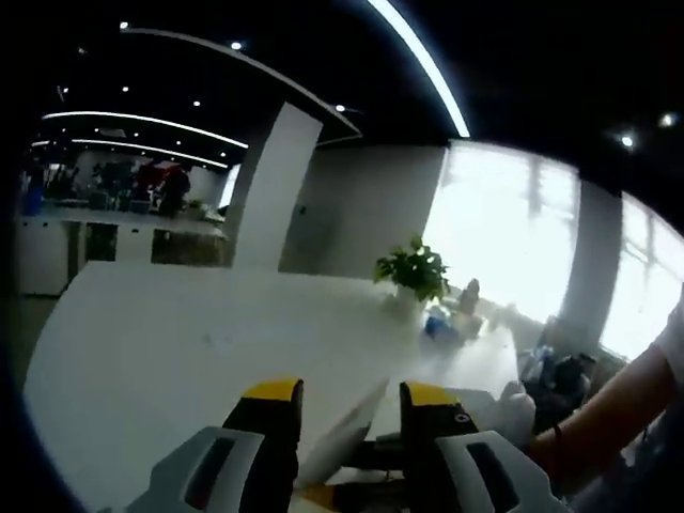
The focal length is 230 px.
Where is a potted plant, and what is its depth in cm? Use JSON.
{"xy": [414, 267], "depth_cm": 102.2}
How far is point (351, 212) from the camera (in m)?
2.822
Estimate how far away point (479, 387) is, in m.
0.494
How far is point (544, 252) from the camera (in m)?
1.570
